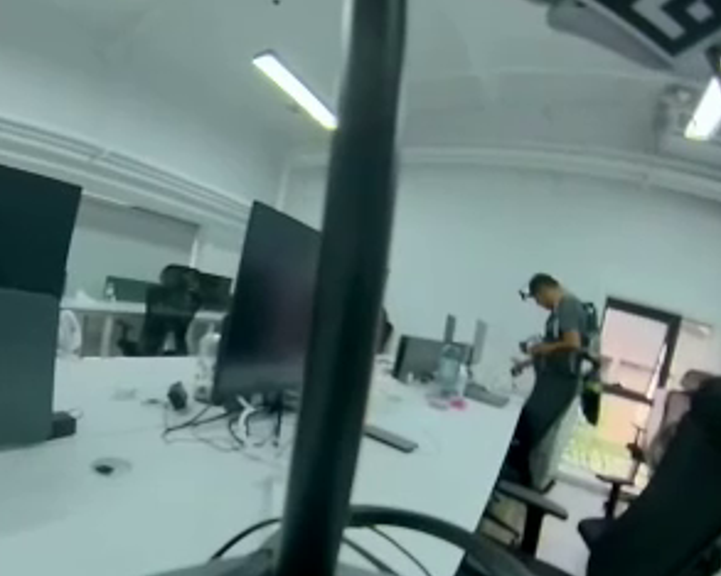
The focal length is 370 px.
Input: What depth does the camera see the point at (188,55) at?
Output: About 333.5 cm.
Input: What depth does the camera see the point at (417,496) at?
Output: About 63.8 cm.
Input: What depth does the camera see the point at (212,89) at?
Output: About 384.4 cm.
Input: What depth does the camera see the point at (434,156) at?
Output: About 416.9 cm.
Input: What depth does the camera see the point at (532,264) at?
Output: About 375.9 cm.
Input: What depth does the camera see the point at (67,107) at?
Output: About 254.9 cm.
